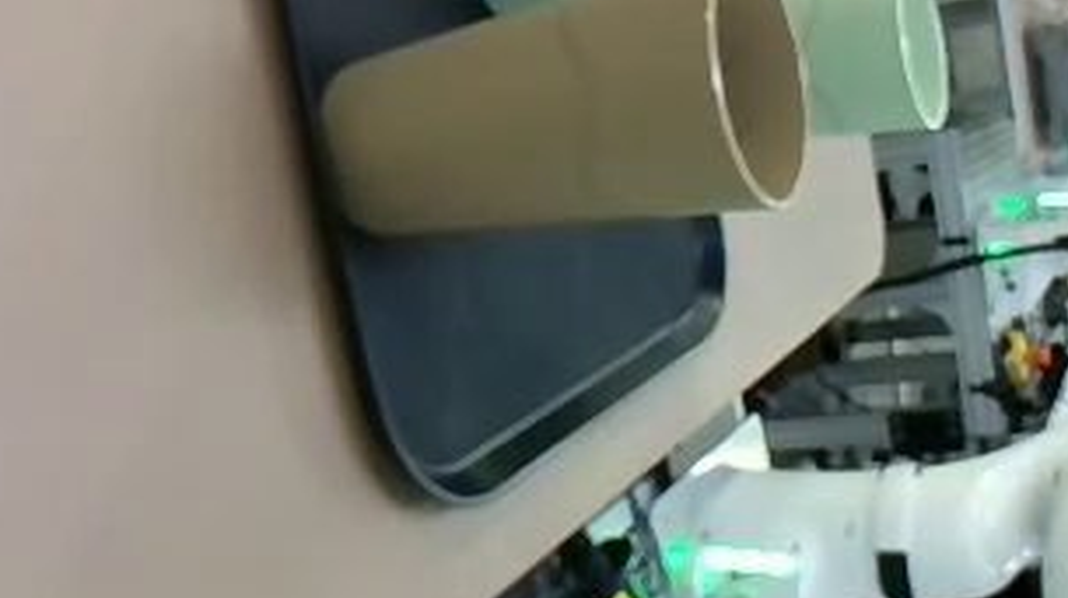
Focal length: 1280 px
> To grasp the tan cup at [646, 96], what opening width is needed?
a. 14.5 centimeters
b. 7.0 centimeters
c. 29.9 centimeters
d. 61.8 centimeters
b. 7.0 centimeters
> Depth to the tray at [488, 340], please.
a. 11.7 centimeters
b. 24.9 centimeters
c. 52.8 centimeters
c. 52.8 centimeters
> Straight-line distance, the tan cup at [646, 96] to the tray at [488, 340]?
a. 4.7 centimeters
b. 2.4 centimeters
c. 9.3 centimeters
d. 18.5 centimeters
d. 18.5 centimeters
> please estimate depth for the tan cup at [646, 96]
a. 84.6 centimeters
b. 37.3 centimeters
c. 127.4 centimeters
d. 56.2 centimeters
b. 37.3 centimeters
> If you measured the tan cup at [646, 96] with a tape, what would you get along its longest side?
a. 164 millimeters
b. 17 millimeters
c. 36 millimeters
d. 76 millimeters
a. 164 millimeters
